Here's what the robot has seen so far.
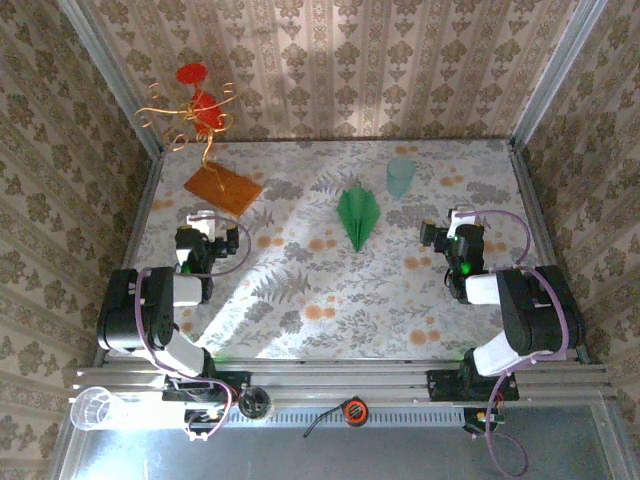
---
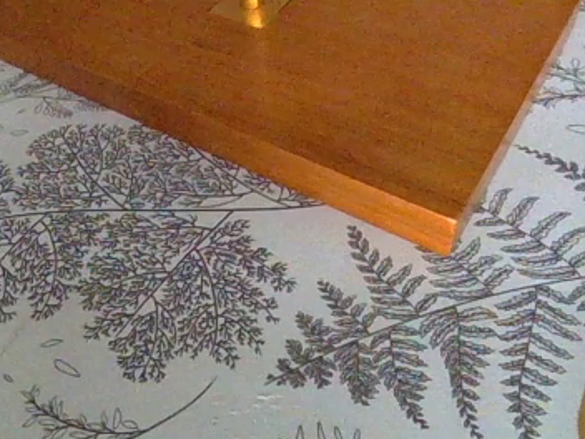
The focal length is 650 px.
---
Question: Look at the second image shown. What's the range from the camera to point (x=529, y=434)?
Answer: 16.2 cm

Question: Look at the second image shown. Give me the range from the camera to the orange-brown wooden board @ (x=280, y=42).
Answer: 22.8 cm

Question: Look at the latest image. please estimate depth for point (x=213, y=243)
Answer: 20.0 cm

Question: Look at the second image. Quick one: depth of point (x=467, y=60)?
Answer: 21.6 cm

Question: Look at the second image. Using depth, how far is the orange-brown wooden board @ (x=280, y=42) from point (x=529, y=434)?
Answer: 14.5 cm

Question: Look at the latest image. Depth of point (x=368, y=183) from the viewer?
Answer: 18.8 cm

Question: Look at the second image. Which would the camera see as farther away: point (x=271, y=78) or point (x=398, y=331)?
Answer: point (x=271, y=78)

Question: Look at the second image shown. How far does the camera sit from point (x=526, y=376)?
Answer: 17.1 cm

